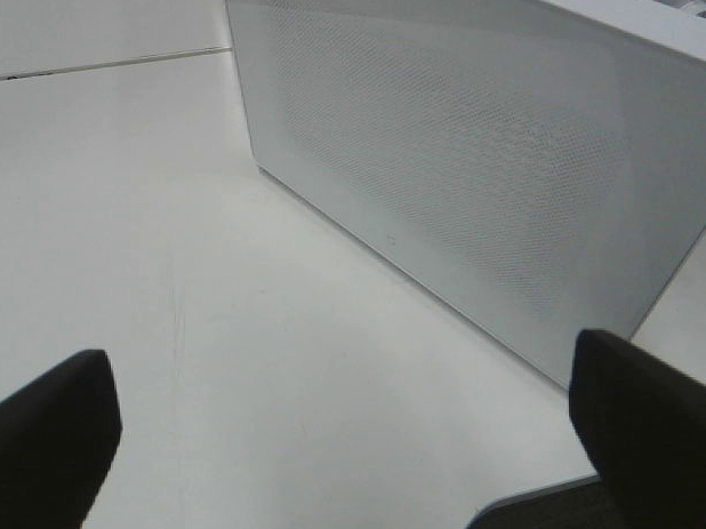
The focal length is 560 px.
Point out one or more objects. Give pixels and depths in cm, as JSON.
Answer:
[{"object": "white dotted panel", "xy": [475, 165], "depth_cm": 32.1}]

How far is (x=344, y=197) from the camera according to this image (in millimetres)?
449

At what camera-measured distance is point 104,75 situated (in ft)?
2.123

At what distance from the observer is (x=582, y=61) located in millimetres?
240

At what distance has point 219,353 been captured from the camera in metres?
0.413

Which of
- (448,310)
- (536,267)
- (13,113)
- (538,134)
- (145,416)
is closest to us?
(538,134)

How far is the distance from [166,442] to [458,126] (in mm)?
270

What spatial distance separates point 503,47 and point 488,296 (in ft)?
0.584

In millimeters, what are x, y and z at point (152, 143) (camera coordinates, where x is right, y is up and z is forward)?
(-203, 123, 567)

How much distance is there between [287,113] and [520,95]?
0.213m

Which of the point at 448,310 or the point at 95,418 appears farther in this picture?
the point at 448,310

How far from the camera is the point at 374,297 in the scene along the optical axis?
17.41 inches

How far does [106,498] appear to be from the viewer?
351 millimetres

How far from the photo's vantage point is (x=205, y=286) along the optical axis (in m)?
0.452

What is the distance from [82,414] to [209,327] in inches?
12.83

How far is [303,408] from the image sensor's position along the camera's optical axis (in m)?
0.385

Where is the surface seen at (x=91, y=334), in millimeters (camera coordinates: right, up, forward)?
(-195, -52, 425)

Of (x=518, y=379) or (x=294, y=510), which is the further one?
(x=518, y=379)
